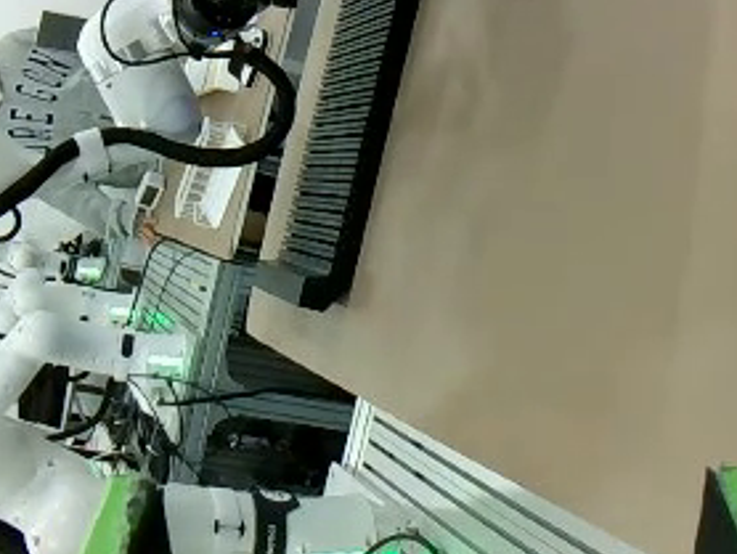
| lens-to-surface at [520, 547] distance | 83.1cm. |
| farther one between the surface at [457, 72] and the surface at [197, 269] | The surface at [197, 269]. |
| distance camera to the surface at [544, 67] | 67.2cm. |
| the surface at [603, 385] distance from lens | 54.1cm. |
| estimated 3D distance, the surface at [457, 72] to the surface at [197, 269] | 156.1cm. |
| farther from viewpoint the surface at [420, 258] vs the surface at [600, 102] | The surface at [420, 258]. |
